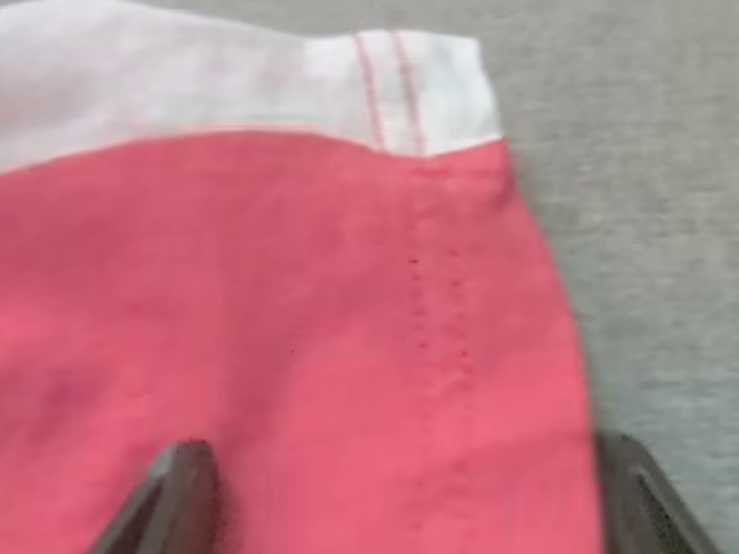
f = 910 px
1. distance from camera to point x=673, y=202 in m? Number only.
0.125
2. Say how far point x=516, y=523 is from point x=673, y=202. Answer in m. Number only.
0.057
3. How far is point x=516, y=523 from where the picture was taken in m? Number only.
0.089
4. What's the depth to point x=207, y=342 in m? Number only.
0.113
5. how far away is point x=435, y=215 from the camera in this shot
Answer in m. Number only.
0.116
6. Please determine how far apart point x=72, y=501 and point x=435, y=215 are. Answer in m. Number only.
0.056
7. Depth to point x=159, y=320, please. Answer in m. Number only.
0.115
